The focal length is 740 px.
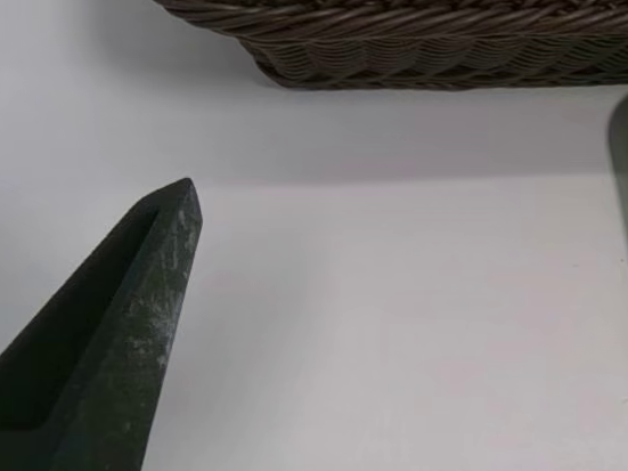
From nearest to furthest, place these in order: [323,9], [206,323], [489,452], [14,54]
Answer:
[323,9] → [489,452] → [206,323] → [14,54]

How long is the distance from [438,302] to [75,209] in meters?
0.161

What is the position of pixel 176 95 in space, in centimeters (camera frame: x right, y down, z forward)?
(-6.2, -6.5, 35.3)

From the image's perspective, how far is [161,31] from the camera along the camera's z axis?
14.48 inches

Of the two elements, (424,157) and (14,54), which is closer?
(424,157)

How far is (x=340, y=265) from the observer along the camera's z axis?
0.317 meters

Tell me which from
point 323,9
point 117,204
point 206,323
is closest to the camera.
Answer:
point 323,9

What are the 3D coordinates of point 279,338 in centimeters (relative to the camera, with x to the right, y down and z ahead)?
(-1.3, 4.2, 30.6)

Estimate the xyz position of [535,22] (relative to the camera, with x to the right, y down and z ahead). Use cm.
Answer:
(7.6, -7.3, 24.3)

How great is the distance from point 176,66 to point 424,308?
0.542ft

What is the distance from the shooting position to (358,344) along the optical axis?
303mm

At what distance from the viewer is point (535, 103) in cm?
34.3

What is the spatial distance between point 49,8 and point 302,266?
18.4 cm

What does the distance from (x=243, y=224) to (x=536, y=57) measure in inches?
5.71

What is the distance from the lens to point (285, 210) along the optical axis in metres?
0.328

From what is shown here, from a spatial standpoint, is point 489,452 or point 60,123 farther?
point 60,123

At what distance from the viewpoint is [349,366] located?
30.0 cm

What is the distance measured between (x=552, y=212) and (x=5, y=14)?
0.913 ft

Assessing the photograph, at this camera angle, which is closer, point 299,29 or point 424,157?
point 299,29

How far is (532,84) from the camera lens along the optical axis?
1.125 ft

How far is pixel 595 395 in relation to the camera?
0.290m

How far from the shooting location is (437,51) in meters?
0.293

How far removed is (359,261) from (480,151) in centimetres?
7.8
